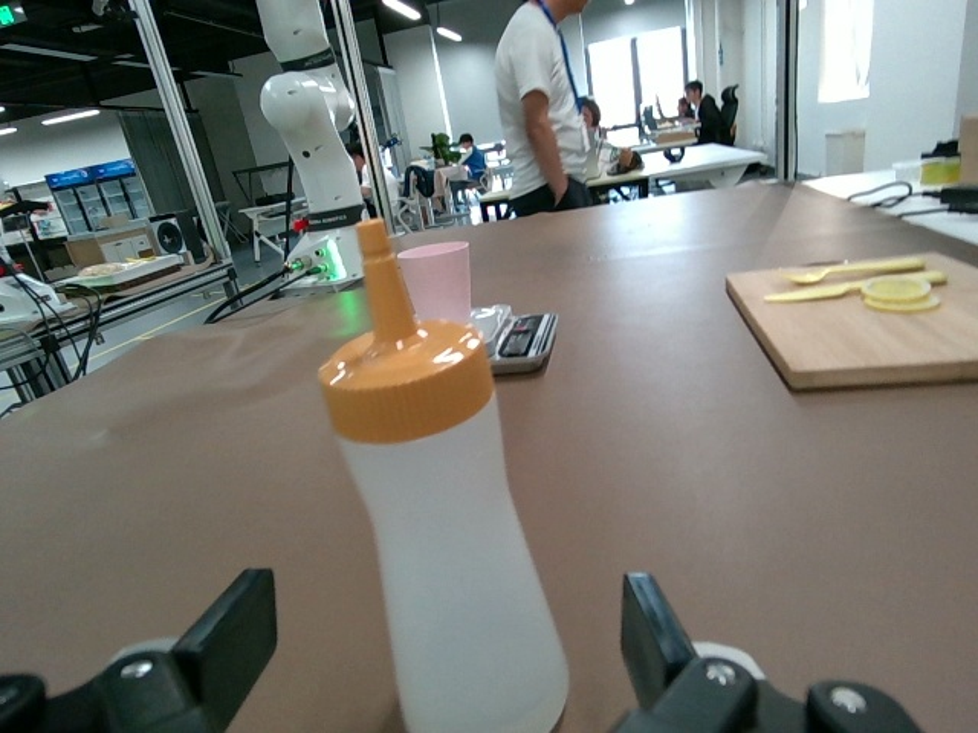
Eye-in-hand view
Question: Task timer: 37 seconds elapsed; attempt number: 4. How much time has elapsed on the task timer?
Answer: The task timer shows 37 seconds elapsed.

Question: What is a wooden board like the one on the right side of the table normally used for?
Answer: Cutting or chopping food

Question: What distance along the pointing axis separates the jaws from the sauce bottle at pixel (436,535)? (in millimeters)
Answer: 21 millimetres.

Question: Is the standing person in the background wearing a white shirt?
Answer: Yes, a white shirt

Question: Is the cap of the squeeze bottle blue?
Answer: No, the cap is orange.

